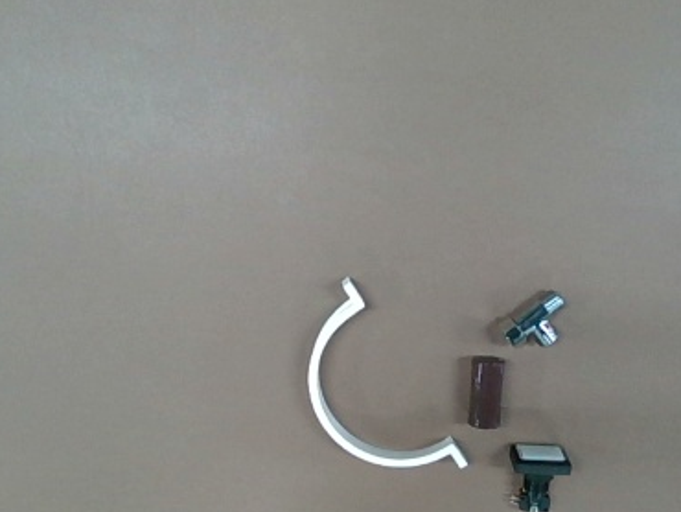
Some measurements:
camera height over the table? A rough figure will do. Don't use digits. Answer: Sixty-three centimetres.
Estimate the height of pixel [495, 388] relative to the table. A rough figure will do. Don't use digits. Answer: Two centimetres.
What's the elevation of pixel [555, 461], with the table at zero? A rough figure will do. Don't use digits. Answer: Three centimetres.
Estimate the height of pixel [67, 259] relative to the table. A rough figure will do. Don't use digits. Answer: Zero centimetres.
